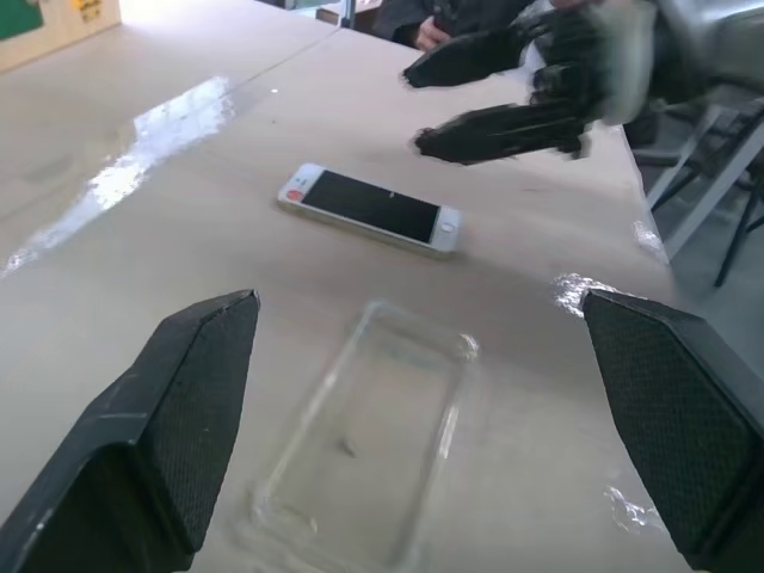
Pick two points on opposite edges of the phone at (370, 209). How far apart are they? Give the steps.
Actual size ~ 12.2 cm
Edges: (287, 182), (458, 238)
Apparent size = sqrt((458 - 287)**2 + (238 - 182)**2) = 180 px
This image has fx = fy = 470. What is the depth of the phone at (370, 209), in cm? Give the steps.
Depth = focal length * actual size / apparent size = 470 * 12.2 / 180 = 31.9 cm
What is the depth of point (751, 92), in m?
0.234
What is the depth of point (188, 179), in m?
0.306
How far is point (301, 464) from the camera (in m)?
0.183
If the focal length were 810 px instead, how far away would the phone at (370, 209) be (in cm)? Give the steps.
Depth = focal length * actual size / apparent size = 810 * 12.2 / 180 = 54.9 cm
